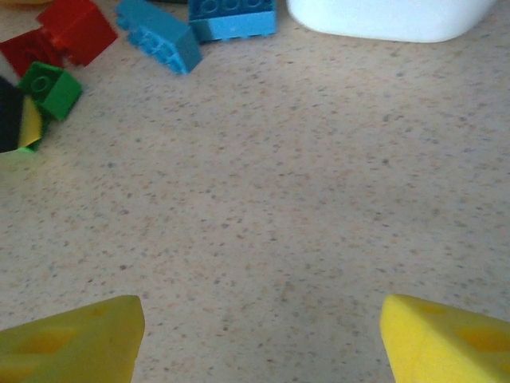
The blue bricks lie to the gripper's left.
The forward distance from the fingertips along the tool axis to the blue bricks is 0.188 metres.
